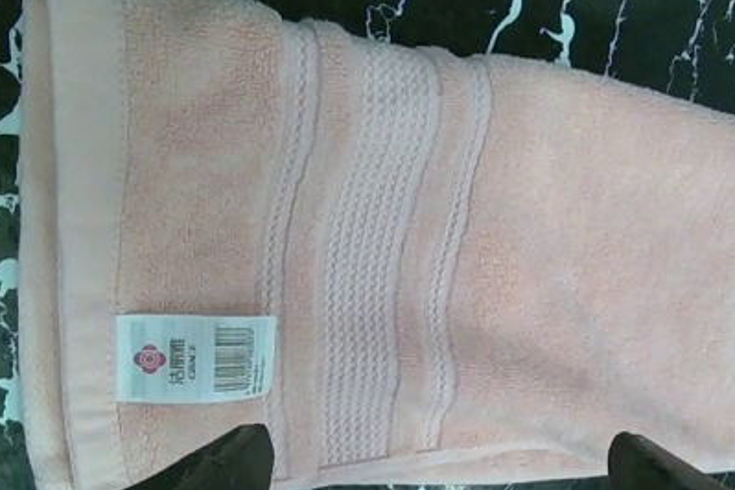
Teleop here, how wide is the small white label at (177,360) so I can set the jaws, in cm? Spell it out. three centimetres
If you measured the small white label at (177,360) with a tape, what would you get along its longest side, in cm? Spell it out. five centimetres
Estimate how far from the lens the small white label at (177,360) is. In cm, please. Spell it out. twenty-three centimetres
